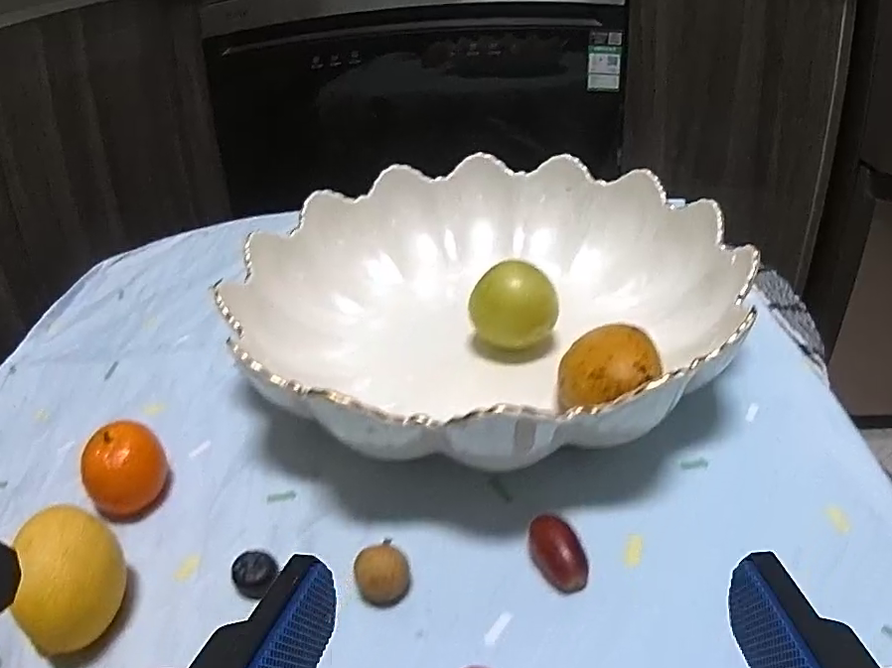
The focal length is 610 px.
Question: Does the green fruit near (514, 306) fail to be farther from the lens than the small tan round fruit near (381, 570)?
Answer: no

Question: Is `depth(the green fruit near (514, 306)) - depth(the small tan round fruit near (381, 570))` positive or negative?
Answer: positive

